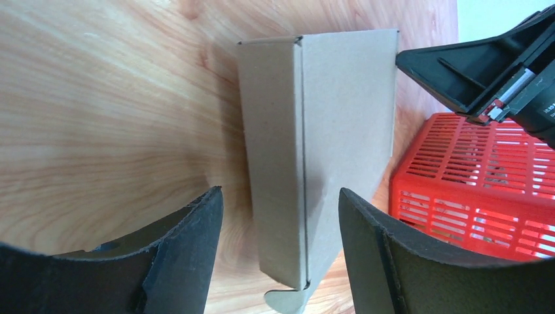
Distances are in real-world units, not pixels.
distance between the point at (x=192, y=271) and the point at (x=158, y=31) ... 0.096 m.
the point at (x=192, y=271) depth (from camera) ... 0.099 m.
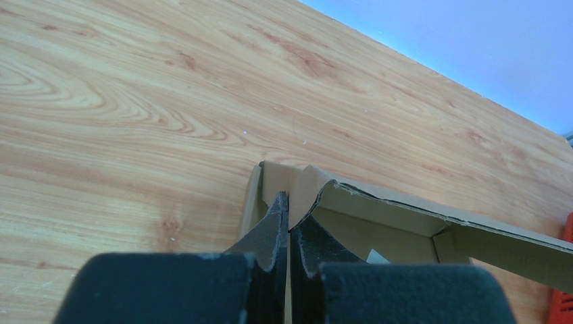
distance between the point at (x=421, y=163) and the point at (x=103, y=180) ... 0.346 m.
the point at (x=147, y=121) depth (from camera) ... 0.240 m.
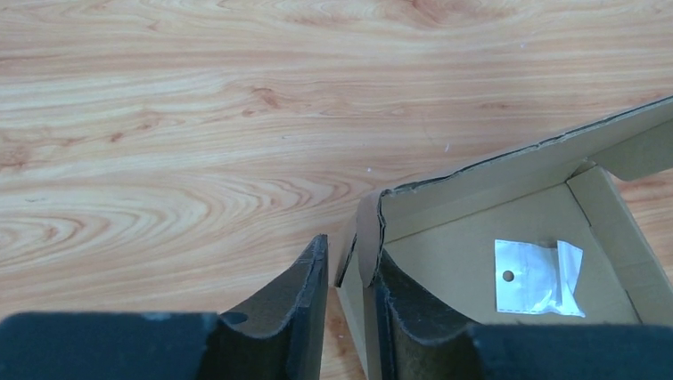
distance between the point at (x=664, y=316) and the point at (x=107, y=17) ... 0.469 m.
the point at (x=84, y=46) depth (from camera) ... 0.309 m.
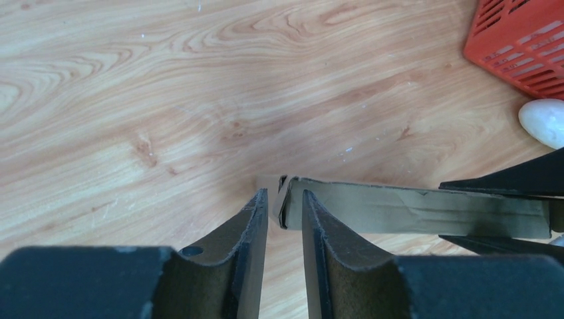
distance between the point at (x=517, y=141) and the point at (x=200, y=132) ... 0.397 m.
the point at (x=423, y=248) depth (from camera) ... 0.329 m.
